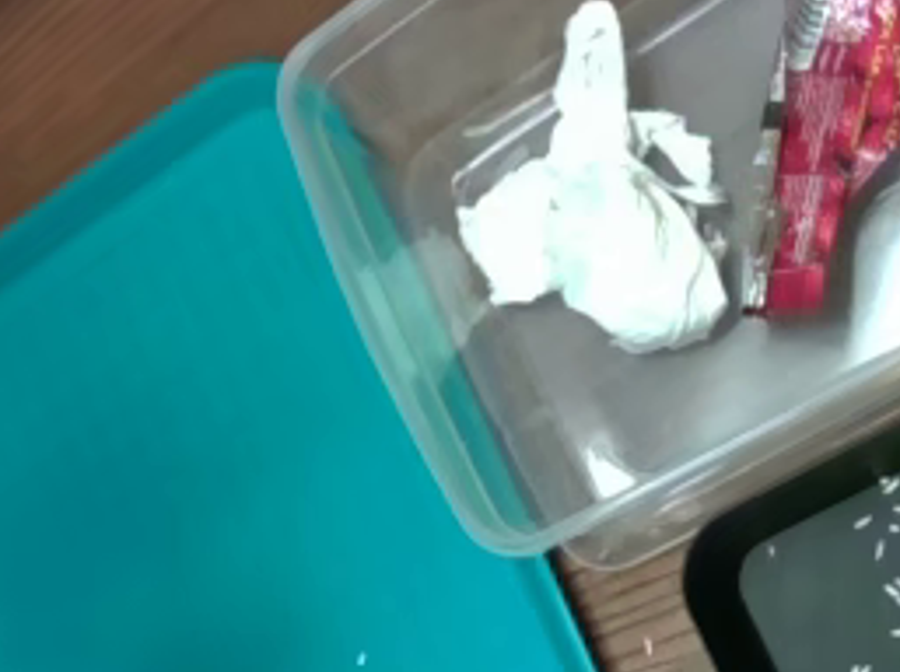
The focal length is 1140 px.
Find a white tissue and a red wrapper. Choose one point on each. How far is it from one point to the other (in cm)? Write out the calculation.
White tissue: pixel (586, 229), depth ≈ 39.1 cm
Red wrapper: pixel (873, 22), depth ≈ 37.9 cm
Gap in the image plane ≈ 11.7 cm
Depth gap = 39.1 − 37.9 = 1.2 cm
Straight-line distance = √(gap in the image plane² + depth gap²) = √(11.7² + 1.2²) = 11.8 cm
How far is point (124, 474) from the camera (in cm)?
49.9
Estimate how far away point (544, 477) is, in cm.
42.8
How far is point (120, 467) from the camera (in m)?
0.500
